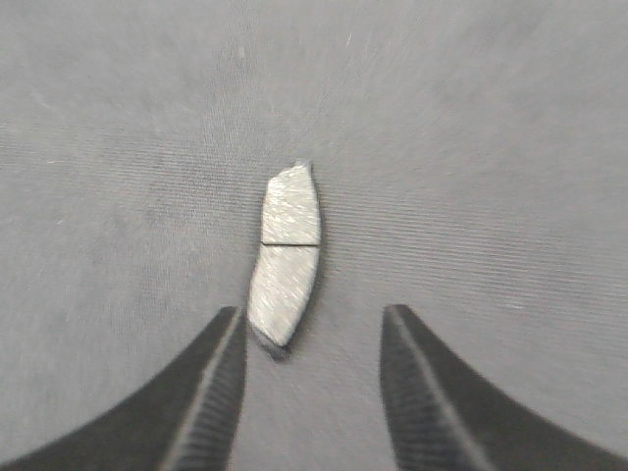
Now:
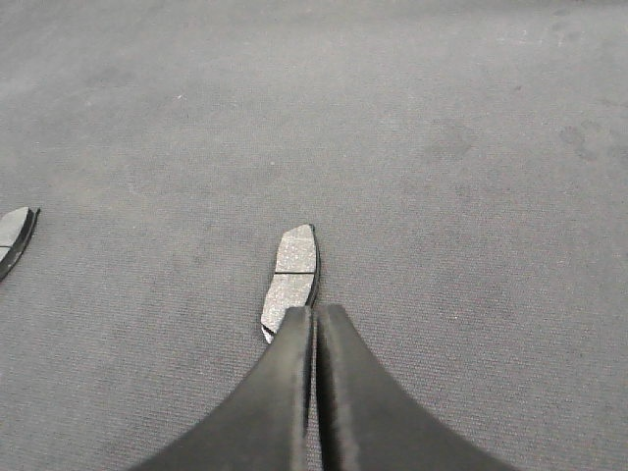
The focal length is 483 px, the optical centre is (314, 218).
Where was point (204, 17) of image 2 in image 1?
out of view
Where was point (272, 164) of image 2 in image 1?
[240, 55]
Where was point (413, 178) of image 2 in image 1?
[450, 80]
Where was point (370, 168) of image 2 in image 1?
[386, 62]
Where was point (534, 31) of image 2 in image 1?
out of view
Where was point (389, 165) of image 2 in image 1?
[413, 57]
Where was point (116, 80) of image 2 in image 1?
out of view
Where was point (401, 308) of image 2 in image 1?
[440, 293]
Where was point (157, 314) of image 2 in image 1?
[104, 299]
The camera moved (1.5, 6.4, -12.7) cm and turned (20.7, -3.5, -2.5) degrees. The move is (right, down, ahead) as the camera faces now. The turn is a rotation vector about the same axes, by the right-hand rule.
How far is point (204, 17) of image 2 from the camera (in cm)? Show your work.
Match in image 1: out of view, so can't triangulate
Estimated depth ≈ 70.0 cm
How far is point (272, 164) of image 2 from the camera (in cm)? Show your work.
Match in image 1: (240, 55)
Lens distortion: small
Corrected for the turn = (240, 55) rotated by (-20.7, 3.5, 2.5) degrees = (276, 234)
Shift in y = 234 − 164 = 70 px
Pixels from centre = 234 − 218 = 16 px
Depth = (focal length × move down − pixels from centre × move ahead) ÷ shift = (483 × 6.4 − 16 × (-12.7)) ÷ 70 = (3091.2 − (-203.2)) ÷ 70 = 3294.4 ÷ 70 = 47.1 cm
